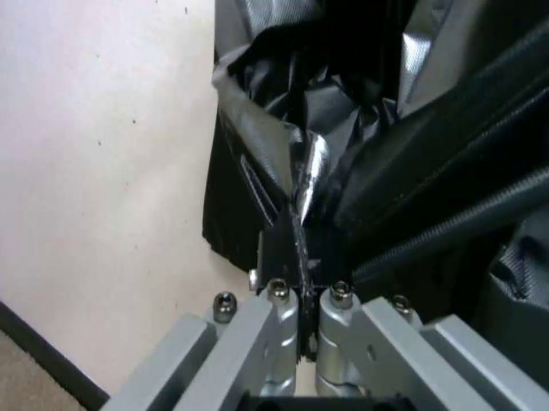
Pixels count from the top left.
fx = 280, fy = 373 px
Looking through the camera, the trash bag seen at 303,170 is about 12.9 cm away.
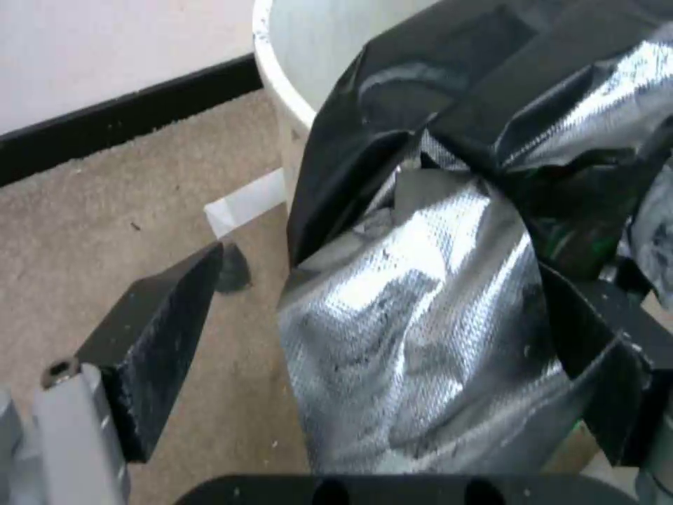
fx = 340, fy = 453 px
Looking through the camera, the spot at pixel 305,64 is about 26.8 cm away.
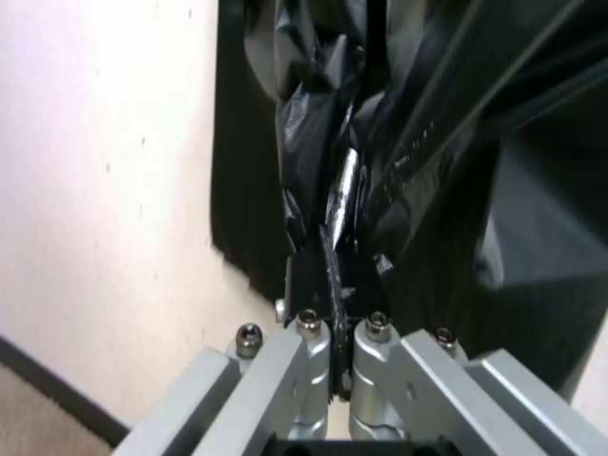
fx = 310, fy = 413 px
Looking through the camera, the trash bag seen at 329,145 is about 12.7 cm away.
